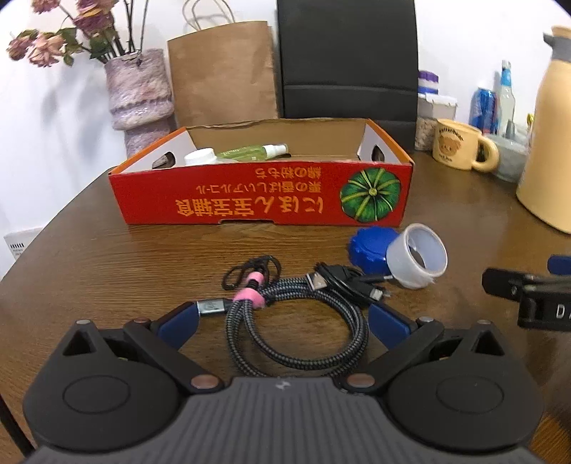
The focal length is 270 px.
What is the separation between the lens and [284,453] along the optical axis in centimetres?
3.7

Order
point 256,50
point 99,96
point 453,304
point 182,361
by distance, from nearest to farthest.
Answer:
1. point 182,361
2. point 453,304
3. point 256,50
4. point 99,96

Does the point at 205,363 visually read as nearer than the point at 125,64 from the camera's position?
Yes

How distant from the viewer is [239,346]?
15.9 cm

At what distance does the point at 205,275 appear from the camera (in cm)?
22.0

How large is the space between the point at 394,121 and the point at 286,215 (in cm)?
33.1

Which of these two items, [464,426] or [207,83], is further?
[207,83]

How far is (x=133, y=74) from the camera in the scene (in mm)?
353

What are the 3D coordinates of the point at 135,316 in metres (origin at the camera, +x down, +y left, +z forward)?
(0.062, 0.119, 0.182)

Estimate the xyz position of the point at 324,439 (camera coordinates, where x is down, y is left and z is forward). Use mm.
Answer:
(39, -8, 40)

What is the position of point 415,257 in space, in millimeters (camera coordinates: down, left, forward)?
(15, -109, 200)

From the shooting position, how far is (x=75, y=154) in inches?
21.20

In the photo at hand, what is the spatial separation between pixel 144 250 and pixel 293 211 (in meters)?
0.161

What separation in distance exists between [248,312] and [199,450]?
0.126 metres

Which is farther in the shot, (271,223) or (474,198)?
(474,198)

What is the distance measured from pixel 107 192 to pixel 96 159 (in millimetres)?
261

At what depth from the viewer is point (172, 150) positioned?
15.26 inches

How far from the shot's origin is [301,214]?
10.33 inches

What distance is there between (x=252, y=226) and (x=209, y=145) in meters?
0.259

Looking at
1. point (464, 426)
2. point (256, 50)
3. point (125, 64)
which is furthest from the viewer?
point (256, 50)

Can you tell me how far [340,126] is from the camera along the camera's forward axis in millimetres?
411

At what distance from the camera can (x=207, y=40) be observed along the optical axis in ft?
1.273

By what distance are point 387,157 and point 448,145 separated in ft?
0.734
